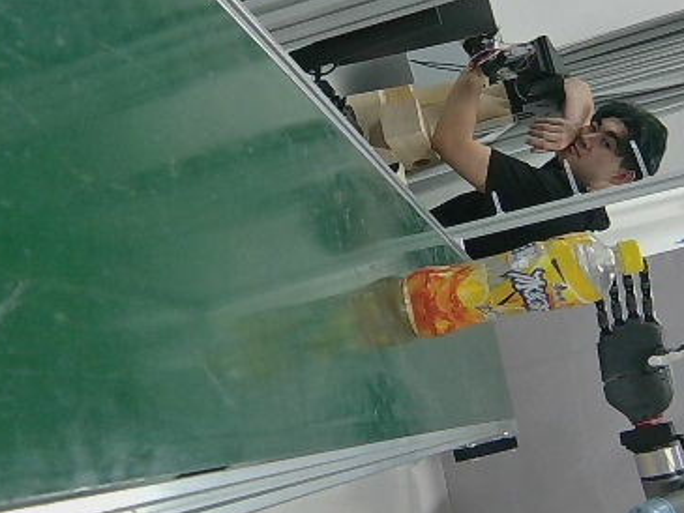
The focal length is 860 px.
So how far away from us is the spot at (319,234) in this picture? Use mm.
About 552 mm
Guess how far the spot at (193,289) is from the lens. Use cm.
About 34.3 cm
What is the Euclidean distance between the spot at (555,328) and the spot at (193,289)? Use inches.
About 61.1 in
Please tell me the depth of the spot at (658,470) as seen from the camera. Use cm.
About 137.9 cm
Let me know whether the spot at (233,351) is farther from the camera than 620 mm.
Nope
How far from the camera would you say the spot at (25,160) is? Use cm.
About 24.6 cm
